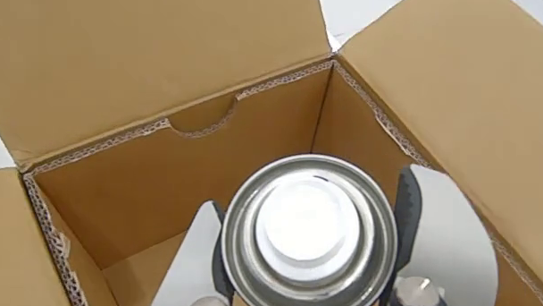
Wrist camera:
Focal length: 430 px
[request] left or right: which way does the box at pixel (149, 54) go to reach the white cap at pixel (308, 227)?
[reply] Right.
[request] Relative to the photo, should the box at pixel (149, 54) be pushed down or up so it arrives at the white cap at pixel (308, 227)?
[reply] Down.
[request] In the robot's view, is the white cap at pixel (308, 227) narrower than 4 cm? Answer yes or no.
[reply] Yes.
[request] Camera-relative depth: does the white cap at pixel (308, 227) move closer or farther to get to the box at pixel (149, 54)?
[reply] Farther.
